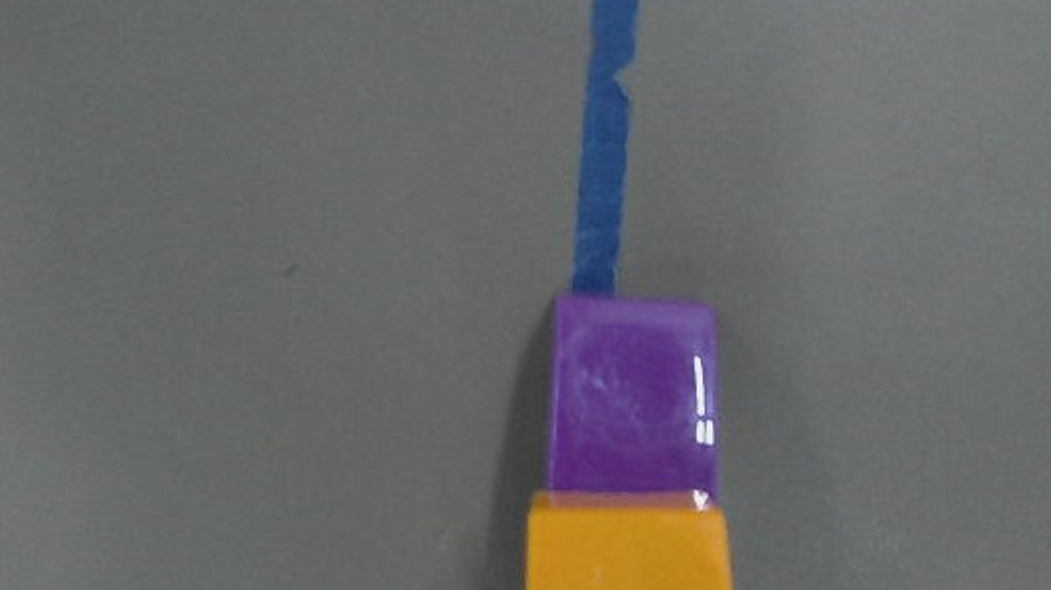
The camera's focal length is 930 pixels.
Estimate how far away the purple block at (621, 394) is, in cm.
18.0
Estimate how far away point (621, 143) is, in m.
0.198
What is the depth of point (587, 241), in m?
0.198
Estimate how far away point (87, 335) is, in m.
0.199
